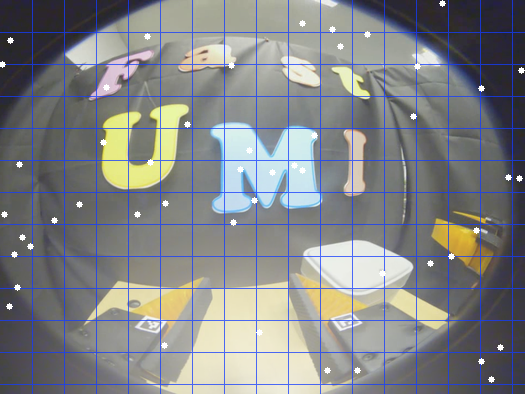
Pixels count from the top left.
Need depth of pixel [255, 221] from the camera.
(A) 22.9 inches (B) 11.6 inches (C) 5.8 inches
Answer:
(A)
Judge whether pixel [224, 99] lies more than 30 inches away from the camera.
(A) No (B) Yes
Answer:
(A)
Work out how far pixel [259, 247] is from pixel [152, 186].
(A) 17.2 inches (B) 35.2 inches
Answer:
(A)
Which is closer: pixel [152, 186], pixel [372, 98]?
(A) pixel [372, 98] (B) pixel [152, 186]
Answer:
(B)
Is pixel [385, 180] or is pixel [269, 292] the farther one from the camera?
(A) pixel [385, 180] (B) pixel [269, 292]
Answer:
(A)
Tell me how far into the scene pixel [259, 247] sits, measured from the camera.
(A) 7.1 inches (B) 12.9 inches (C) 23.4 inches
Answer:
(C)
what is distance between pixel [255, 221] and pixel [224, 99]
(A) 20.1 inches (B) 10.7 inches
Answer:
(A)
